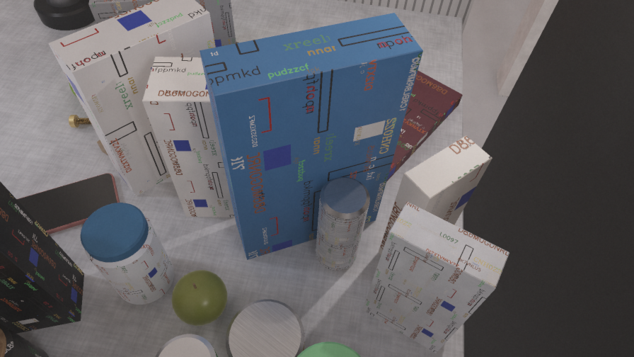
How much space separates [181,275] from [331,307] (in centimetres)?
18.9

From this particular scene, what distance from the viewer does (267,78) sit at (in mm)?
356

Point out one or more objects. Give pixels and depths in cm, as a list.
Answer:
- phone [71,202]: 60.4 cm
- box [122,74]: 48.4 cm
- jar [127,253]: 44.2 cm

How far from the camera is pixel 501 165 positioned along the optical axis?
1.018m

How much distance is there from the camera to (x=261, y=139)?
40.2 cm

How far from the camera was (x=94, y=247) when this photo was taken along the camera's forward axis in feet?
1.438

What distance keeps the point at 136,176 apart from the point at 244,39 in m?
0.357

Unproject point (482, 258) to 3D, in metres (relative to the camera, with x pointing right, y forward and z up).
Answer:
(0.137, 0.376, -0.067)

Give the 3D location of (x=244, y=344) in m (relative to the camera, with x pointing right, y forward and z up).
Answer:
(-0.077, 0.480, -0.176)

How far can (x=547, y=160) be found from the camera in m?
0.778

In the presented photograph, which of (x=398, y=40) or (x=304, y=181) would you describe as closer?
(x=398, y=40)

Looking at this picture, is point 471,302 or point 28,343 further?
point 28,343

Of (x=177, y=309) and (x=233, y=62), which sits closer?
(x=233, y=62)

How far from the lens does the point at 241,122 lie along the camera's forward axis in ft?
1.235

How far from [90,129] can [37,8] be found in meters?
0.295

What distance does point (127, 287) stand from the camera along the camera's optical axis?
0.487m

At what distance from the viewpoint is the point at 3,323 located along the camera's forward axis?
0.484m

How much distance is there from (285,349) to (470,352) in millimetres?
681
